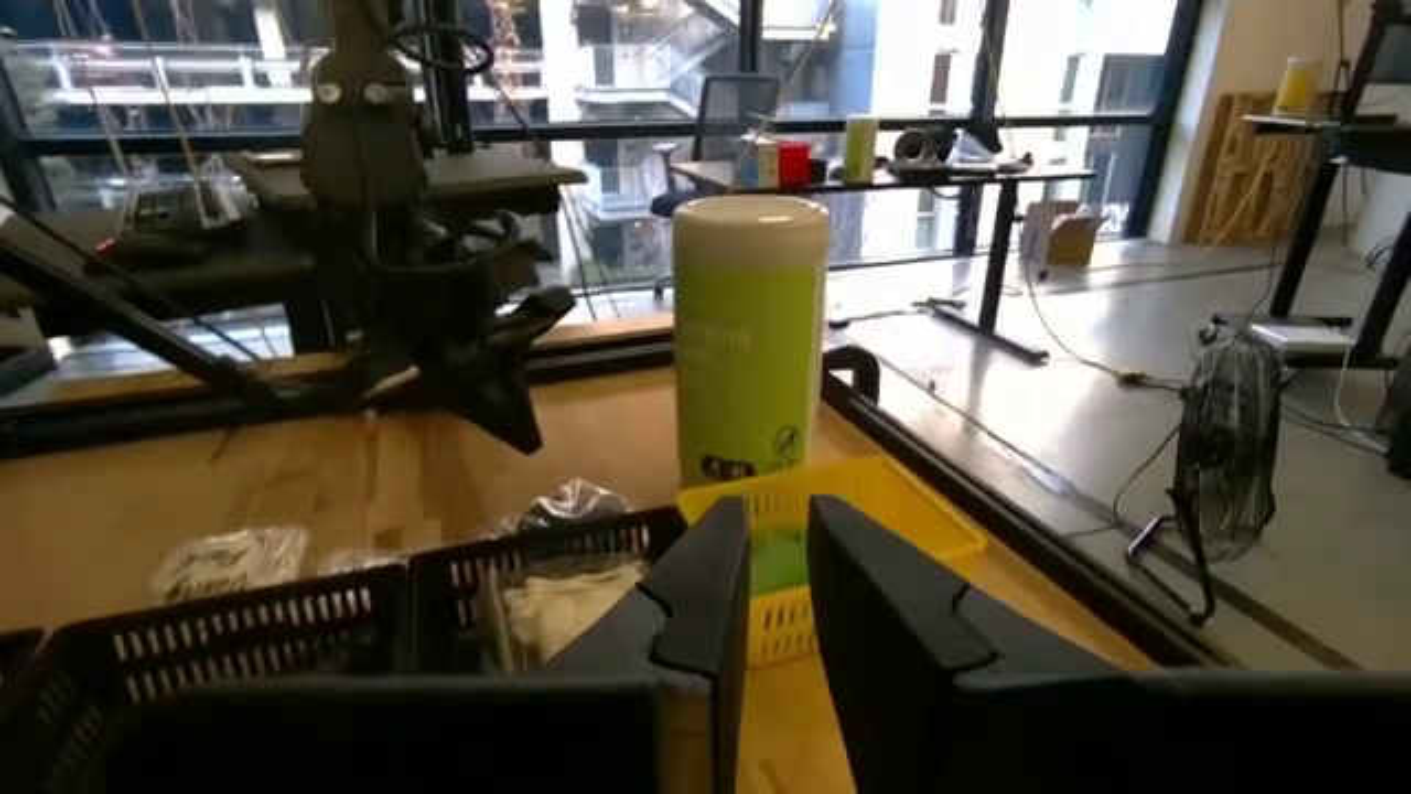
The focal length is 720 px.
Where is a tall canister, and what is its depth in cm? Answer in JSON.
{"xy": [746, 239], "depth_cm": 44.6}
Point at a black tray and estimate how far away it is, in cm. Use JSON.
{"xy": [448, 570], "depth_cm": 39.4}
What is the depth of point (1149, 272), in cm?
452.7
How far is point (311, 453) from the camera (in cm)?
60.7
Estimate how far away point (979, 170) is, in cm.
287.9
